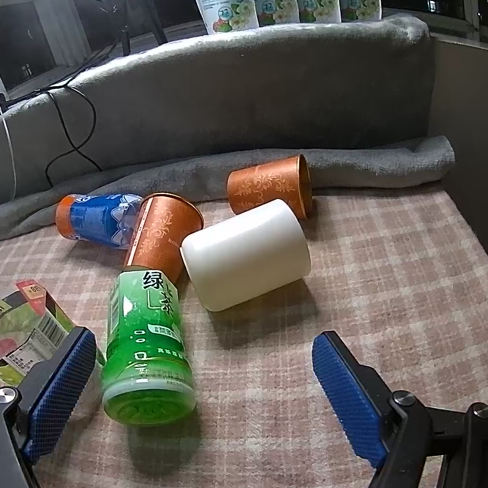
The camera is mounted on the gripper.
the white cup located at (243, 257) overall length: 10 cm
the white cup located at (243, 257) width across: 7 cm
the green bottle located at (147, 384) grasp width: 5 cm
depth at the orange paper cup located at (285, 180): 30 cm
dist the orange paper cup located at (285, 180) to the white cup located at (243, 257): 11 cm
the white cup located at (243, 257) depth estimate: 24 cm
